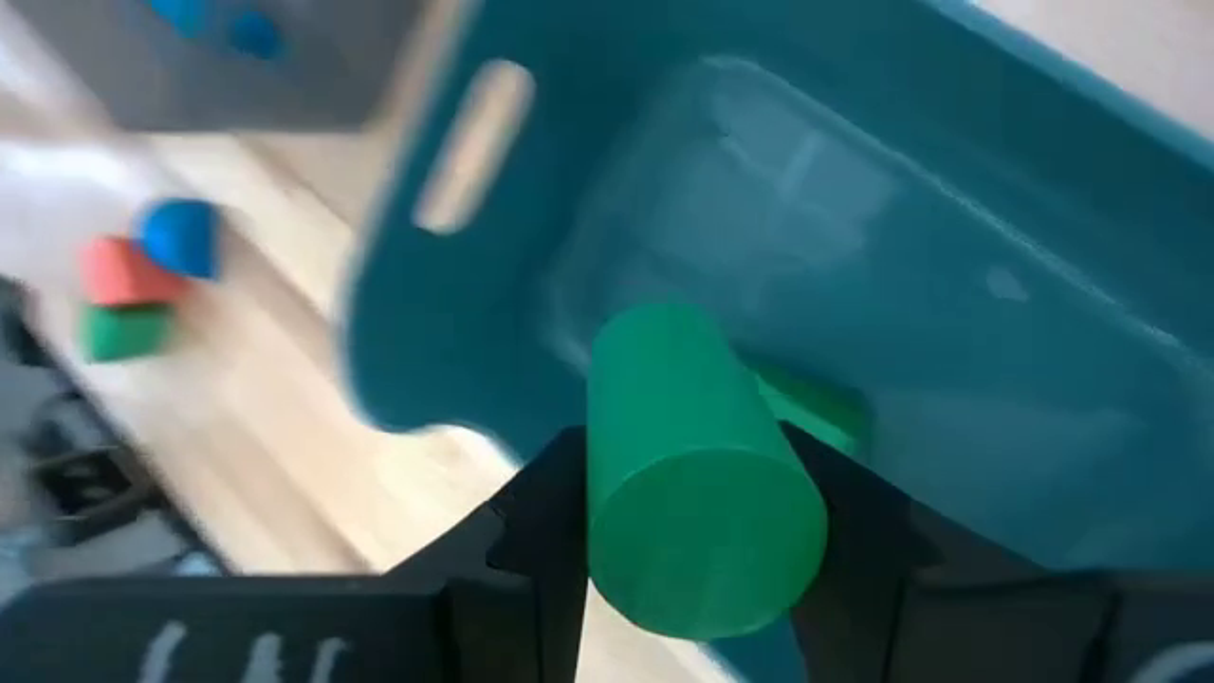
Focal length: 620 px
Prompt: Verify: width of the green cylinder > 10mm? (yes/no)
Response: yes

Prompt: From this vantage point, how far off is the green cylinder, in mm?
Response: about 71mm

